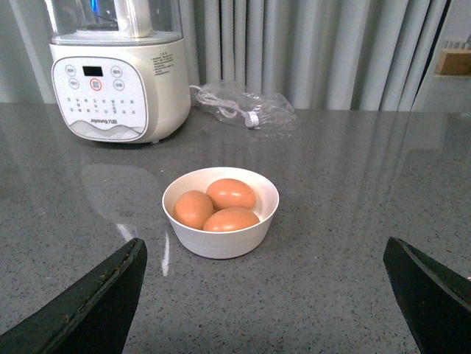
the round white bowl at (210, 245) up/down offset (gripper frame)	Down by 4.5 inches.
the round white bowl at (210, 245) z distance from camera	10.5 inches.
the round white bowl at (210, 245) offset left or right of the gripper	Left by 1.3 inches.
